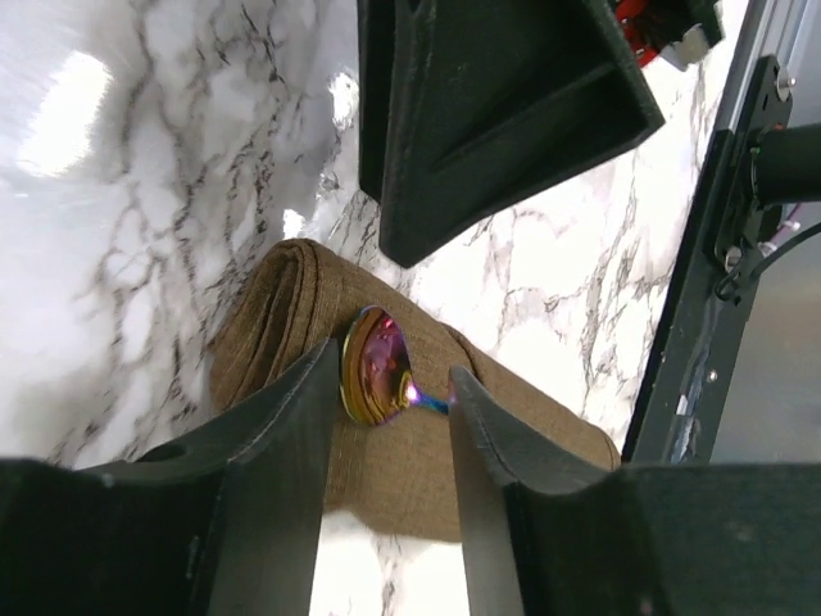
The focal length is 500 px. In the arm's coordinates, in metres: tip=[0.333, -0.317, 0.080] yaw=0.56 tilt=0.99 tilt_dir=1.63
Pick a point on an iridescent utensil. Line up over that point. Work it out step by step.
Iridescent utensil: at (377, 388)
Where the gripper would land: (352, 367)
Offset right in the picture ≈ 0.010 m
Offset up in the picture ≈ -0.008 m
Picture right, in the arm's axes = (cos(yaw), sin(yaw)) = (cos(0.56), sin(0.56)) = (0.847, 0.531)
Picture up, in the arm's axes = (-sin(yaw), cos(yaw)) = (-0.531, 0.847)
Move = offset right × picture right + offset up × picture up = 0.010 × (0.847, 0.531) + (-0.008) × (-0.531, 0.847) = (0.013, -0.001) m
New position = tip + move = (0.333, -0.317) + (0.013, -0.001) = (0.346, -0.318) m
Length of the move = √(0.013² + (-0.001)²) = 0.013 m
Lined up before moving (within 0.02 m)? 0.013 < 0.02, so yes
